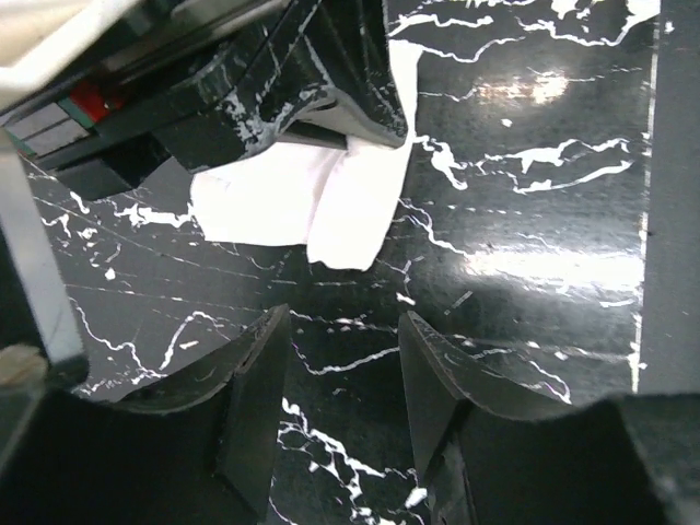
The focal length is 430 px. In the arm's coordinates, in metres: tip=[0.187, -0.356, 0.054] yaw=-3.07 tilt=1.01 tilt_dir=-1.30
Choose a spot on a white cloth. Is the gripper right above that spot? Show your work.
White cloth: at (324, 199)
Spot straight below the gripper: (375, 320)
Error right in the picture ≈ -0.023 m
Error up in the picture ≈ 0.055 m
Picture right, in the arm's axes = (cos(yaw), sin(yaw)) = (cos(-3.07), sin(-3.07)) = (-0.997, -0.072)
Picture up, in the arm's axes = (-sin(yaw), cos(yaw)) = (0.072, -0.997)
Move = error right × picture right + error up × picture up = -0.023 × (-0.997, -0.072) + 0.055 × (0.072, -0.997) = (0.027, -0.053) m
Goal = tip + move = (0.187, -0.356) + (0.027, -0.053) = (0.214, -0.409) m
Distance to move = √(0.027² + (-0.053)²) = 0.059 m
Lined up (within 0.02 m)? 0.059 ≥ 0.02, so no
